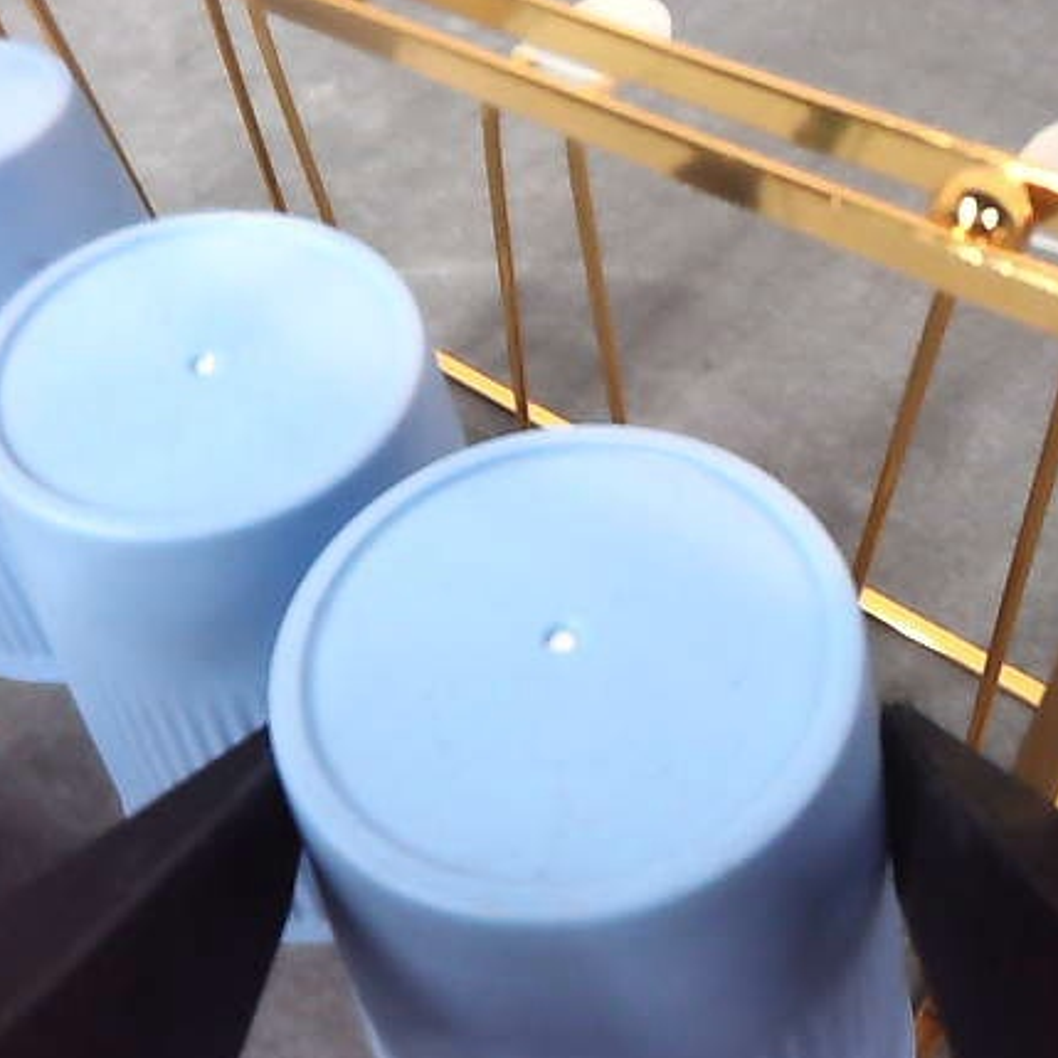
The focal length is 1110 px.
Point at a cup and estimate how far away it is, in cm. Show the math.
Location: (573, 711)
Opposite edges: (291, 801), (877, 735)
Span in pixels = √((877 − 291)² + (801 − 735)²) = 590 px
True span ≈ 5.1 cm
Depth = focal length × true span / span in pixels = 1110 × 5.1 / 590 = 9.6 cm
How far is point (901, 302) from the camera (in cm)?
32.9
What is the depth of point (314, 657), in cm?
10.4
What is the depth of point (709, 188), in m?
0.11
